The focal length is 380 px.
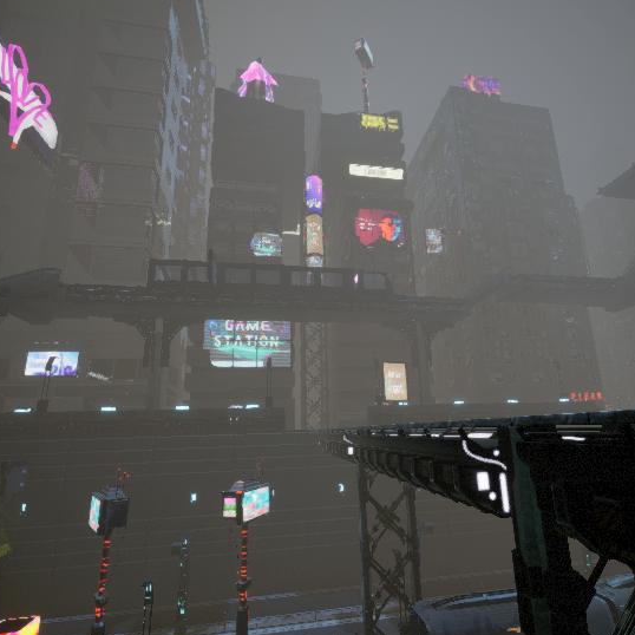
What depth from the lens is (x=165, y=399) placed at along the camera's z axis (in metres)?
48.0

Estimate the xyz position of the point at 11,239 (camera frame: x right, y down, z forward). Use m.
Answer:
(-36.85, -9.30, 48.94)

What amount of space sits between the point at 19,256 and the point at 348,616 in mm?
52542

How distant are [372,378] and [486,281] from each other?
1673 centimetres

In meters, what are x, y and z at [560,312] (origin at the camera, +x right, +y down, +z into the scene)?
(32.99, -0.65, 49.30)

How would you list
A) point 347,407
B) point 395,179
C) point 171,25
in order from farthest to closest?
1. point 171,25
2. point 395,179
3. point 347,407

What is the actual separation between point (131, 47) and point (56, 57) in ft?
32.7

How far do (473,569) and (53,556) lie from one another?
106 feet

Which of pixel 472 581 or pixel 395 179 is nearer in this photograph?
pixel 472 581

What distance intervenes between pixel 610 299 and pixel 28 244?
231 ft

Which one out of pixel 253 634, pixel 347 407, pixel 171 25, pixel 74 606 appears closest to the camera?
pixel 253 634

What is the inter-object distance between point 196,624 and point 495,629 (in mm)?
19527

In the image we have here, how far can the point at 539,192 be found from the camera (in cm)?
5426

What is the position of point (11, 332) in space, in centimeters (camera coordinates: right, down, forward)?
(-3473, 186, 4544)

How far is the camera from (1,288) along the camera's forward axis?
1025 inches

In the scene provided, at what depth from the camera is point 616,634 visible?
636cm

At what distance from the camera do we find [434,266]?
6118cm

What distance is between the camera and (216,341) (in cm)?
4336

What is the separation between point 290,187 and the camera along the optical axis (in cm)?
5595

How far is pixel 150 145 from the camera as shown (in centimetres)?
5569

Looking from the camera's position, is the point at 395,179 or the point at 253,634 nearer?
the point at 253,634

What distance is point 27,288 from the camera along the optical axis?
96.3 ft

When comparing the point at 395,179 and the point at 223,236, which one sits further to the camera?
the point at 395,179
